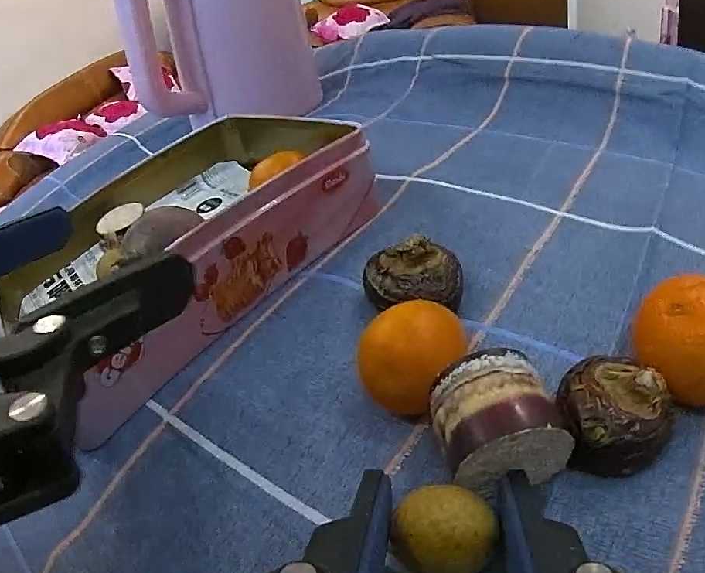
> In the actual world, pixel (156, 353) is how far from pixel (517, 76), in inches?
about 12.6 in
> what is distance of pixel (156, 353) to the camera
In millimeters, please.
about 182 mm
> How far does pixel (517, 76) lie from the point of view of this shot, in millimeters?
about 335 mm
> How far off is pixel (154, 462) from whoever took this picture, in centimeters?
about 15.5 cm
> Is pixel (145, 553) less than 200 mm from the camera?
yes
